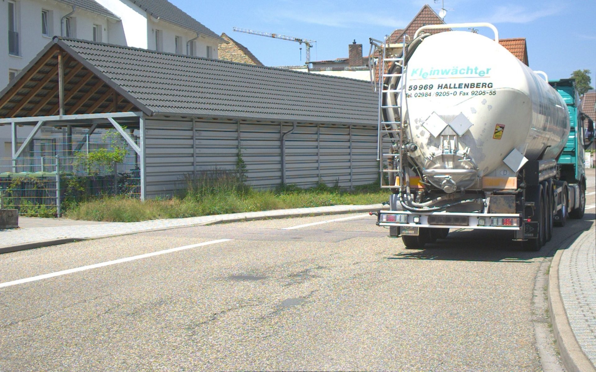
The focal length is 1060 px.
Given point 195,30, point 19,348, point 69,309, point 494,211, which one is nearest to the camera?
point 19,348

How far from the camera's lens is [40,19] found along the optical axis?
142 ft

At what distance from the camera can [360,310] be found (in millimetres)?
11349

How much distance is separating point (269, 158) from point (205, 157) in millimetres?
3734

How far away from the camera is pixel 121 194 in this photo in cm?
2823

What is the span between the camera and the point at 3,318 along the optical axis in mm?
10554

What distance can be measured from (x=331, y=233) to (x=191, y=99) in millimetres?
8550

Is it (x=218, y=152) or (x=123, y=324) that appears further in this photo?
(x=218, y=152)

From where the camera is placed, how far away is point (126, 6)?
167 ft

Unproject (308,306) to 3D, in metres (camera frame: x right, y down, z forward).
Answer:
(0.13, 1.36, 11.63)

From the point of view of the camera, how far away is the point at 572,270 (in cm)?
1483

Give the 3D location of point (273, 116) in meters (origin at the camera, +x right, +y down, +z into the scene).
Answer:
(-0.72, -2.06, 33.21)

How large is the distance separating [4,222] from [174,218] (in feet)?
19.6

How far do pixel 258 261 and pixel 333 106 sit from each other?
22.3 m

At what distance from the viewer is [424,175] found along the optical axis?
57.9ft

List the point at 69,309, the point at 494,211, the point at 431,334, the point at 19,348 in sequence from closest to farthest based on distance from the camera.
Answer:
the point at 19,348 < the point at 431,334 < the point at 69,309 < the point at 494,211

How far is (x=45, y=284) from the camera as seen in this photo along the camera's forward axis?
13723 millimetres

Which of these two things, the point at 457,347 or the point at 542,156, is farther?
the point at 542,156

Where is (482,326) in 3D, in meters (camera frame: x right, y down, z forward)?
(1.81, 1.40, 10.35)

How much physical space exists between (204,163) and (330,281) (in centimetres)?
1649

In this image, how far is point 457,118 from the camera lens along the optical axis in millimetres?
16694

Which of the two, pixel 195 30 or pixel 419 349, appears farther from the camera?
pixel 195 30

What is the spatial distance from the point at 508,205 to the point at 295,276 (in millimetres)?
3945
